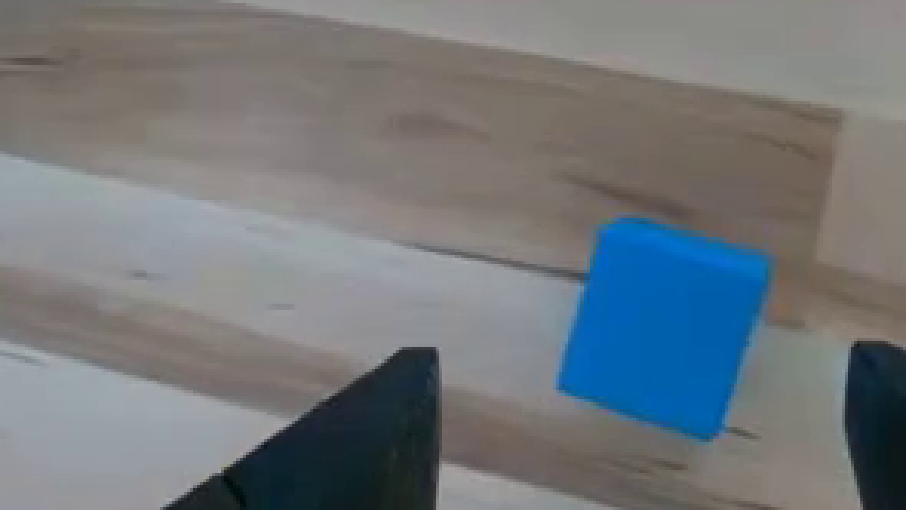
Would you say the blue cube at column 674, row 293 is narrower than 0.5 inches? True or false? False.
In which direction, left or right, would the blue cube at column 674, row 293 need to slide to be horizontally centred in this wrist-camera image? Left.
